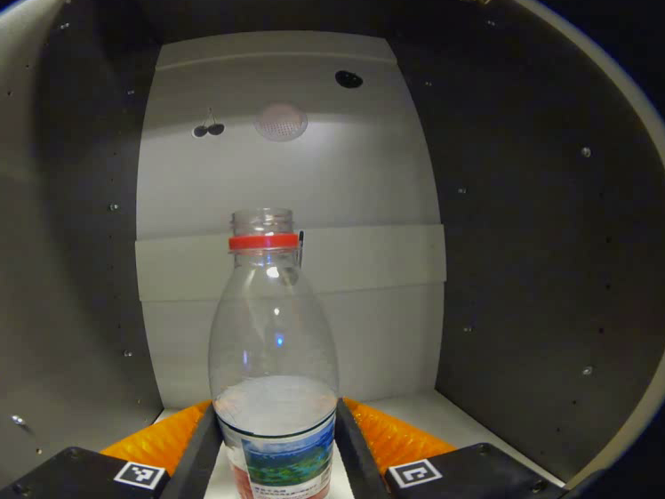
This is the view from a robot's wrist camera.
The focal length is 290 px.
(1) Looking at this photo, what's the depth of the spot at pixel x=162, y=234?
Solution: 27.1 centimeters.
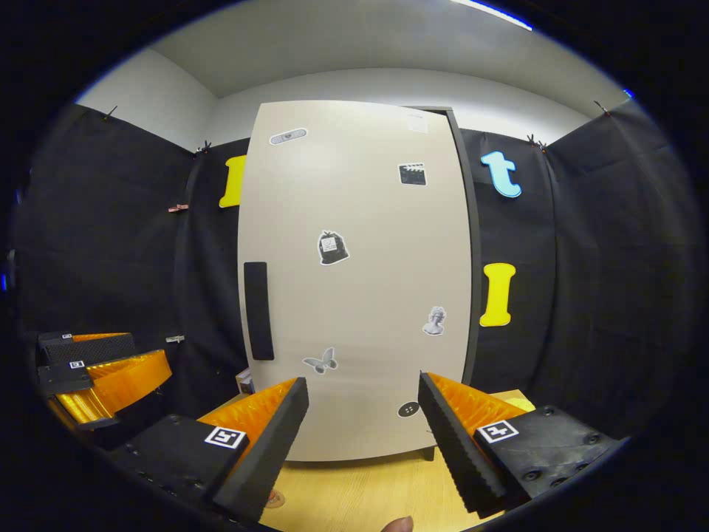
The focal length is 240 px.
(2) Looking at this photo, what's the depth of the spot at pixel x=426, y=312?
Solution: 37.3 centimeters.
